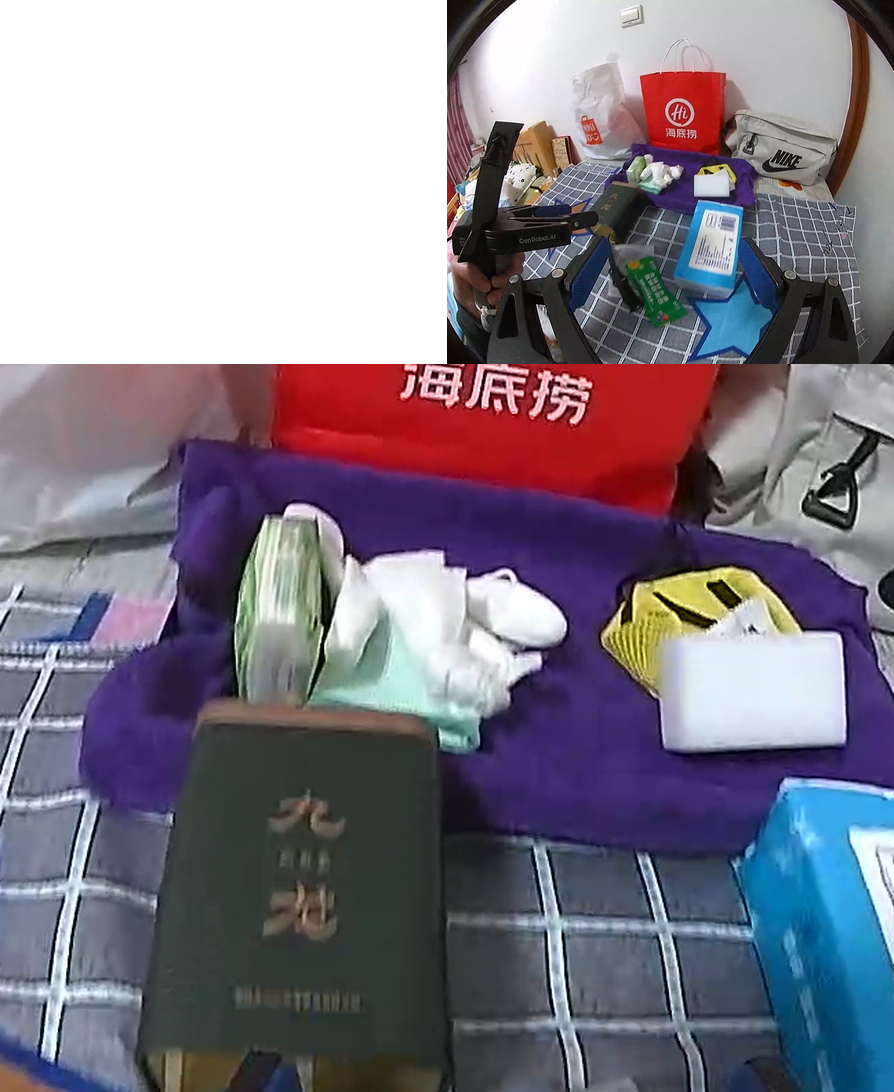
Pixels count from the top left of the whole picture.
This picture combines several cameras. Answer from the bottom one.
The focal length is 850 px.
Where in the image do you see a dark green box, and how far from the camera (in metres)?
(295,918), 0.212 metres

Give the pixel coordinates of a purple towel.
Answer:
(599, 753)

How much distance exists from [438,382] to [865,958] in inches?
13.28

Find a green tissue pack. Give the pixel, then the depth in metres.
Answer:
(281, 600), 0.314 metres

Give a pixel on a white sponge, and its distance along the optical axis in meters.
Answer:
(751, 710), 0.344 meters

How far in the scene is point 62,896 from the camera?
0.271 m

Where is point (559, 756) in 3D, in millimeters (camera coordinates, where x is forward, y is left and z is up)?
(351, -47, -11)

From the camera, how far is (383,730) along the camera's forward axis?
0.880ft

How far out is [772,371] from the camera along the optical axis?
44.4 cm

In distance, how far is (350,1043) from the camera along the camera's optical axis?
0.625 feet

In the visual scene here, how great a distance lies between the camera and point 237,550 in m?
0.387

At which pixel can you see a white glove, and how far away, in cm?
[462, 614], 35.3 cm

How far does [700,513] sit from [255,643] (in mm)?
333

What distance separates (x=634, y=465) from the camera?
1.473 feet

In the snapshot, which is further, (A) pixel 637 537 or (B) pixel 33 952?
(A) pixel 637 537

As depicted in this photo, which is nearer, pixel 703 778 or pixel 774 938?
pixel 774 938

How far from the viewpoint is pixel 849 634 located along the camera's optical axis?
16.40 inches

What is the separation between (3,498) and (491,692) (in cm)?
25.5

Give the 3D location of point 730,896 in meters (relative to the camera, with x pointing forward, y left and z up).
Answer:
(0.320, -0.113, -0.066)

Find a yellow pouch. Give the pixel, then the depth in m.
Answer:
(696, 600), 0.425 m

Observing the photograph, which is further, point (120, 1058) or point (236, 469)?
point (236, 469)

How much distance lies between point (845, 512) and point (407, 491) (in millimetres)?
250

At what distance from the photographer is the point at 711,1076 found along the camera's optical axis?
26.2cm
